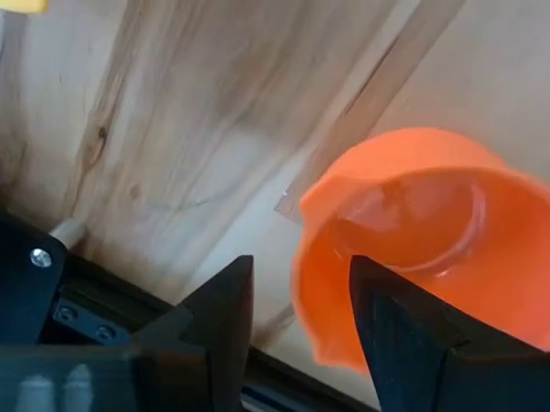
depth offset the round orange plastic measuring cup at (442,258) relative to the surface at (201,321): 3.6 inches
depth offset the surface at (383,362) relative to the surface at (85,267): -4.3 inches
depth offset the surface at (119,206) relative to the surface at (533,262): 2.3 inches
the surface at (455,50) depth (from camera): 5.0 inches
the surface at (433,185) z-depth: 5.8 inches
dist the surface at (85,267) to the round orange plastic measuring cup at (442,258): 6.9 inches
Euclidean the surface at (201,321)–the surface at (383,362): 1.7 inches
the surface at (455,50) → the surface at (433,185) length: 1.9 inches
